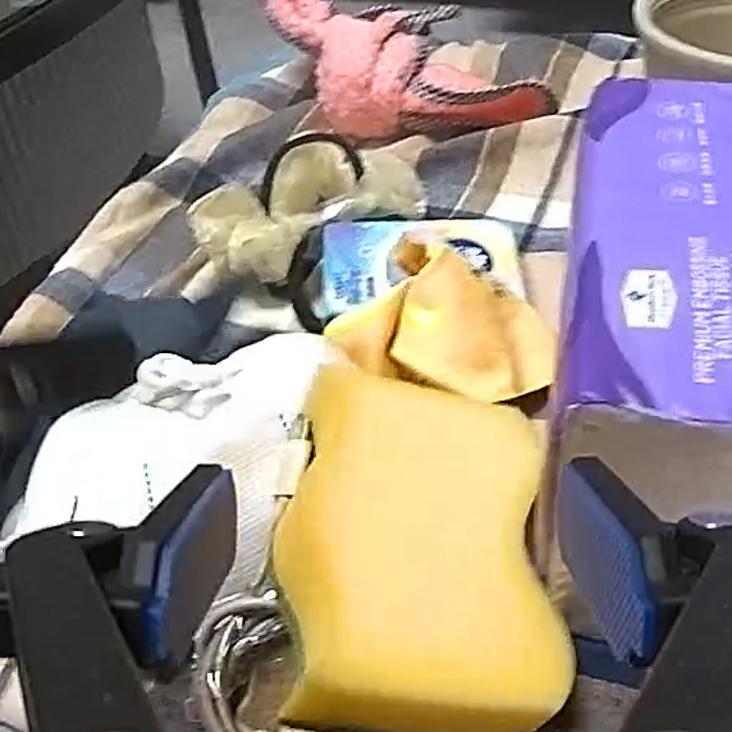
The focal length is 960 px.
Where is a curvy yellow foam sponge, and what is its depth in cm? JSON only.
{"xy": [425, 618], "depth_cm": 21.9}
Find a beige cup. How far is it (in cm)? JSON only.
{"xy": [717, 23], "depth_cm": 37.1}
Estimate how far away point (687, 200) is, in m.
0.25
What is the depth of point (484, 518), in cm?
24.3
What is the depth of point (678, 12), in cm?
36.5
